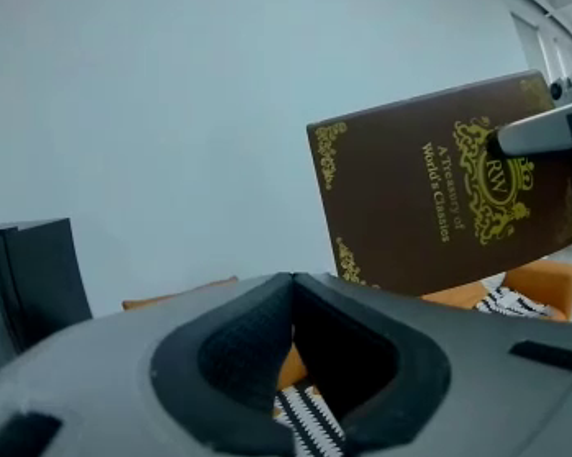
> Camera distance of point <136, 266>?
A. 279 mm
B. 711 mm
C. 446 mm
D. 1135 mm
B. 711 mm
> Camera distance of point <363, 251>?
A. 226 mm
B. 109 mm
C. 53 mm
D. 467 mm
A. 226 mm
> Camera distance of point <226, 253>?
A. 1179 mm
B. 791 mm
B. 791 mm
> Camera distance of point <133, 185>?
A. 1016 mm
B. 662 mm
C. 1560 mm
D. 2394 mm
B. 662 mm
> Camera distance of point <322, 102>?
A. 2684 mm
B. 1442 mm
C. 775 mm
C. 775 mm
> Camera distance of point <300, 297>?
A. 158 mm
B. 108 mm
B. 108 mm
